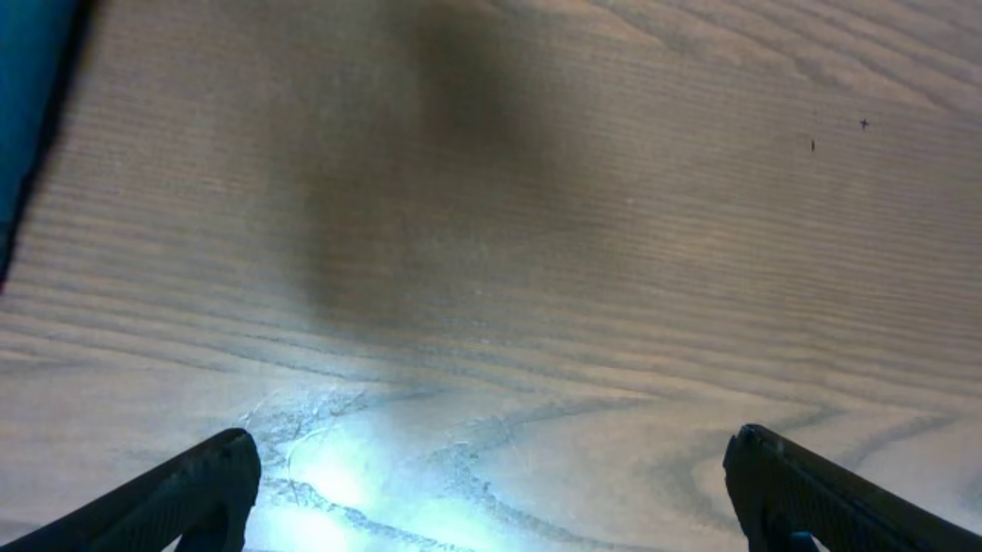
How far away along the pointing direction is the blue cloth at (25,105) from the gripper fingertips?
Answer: 0.120 metres
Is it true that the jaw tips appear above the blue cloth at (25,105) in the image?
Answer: no
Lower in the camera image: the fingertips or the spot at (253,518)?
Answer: the spot at (253,518)
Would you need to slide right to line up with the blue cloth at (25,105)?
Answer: no
